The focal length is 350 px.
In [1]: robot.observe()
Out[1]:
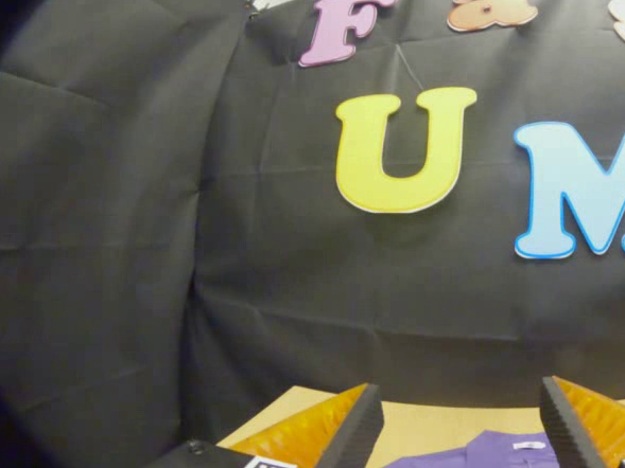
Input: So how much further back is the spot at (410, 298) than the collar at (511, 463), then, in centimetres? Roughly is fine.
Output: 33
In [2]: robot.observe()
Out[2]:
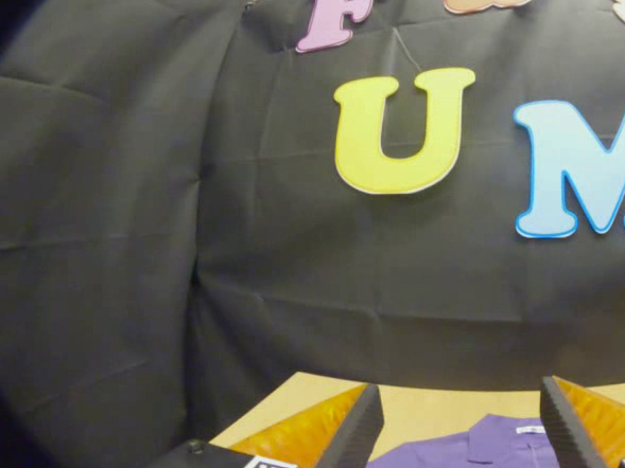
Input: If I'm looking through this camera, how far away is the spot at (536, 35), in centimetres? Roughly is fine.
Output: 56
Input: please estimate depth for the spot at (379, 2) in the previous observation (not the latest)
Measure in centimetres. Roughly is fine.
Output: 96
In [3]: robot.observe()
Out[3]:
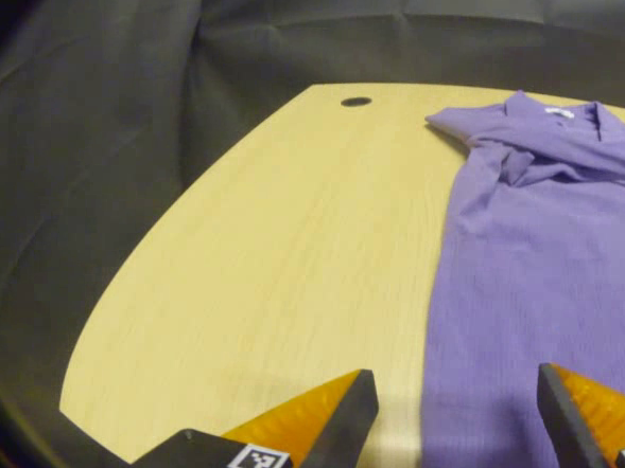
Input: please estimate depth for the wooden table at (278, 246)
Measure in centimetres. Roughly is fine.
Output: 31
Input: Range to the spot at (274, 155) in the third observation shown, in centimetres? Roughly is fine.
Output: 47
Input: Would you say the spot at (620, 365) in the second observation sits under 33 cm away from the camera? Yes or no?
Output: No
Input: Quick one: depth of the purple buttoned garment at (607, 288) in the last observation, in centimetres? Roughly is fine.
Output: 17
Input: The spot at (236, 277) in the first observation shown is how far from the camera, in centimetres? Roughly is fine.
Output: 100
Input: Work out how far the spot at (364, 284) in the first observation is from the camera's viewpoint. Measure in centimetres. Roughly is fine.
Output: 77
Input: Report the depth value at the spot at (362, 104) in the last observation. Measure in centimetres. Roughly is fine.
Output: 60
